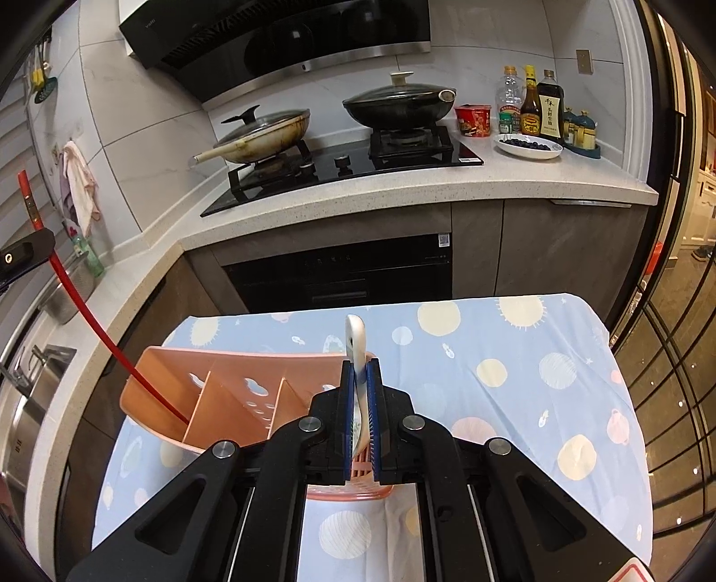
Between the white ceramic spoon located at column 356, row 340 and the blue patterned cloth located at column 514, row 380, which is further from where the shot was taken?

The blue patterned cloth is further.

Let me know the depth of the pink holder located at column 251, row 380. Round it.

18 cm from the camera.

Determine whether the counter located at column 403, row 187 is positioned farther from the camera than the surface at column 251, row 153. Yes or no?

No.

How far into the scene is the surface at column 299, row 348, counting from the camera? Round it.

About 33 cm.

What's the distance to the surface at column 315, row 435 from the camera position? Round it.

I'd estimate 7 cm.

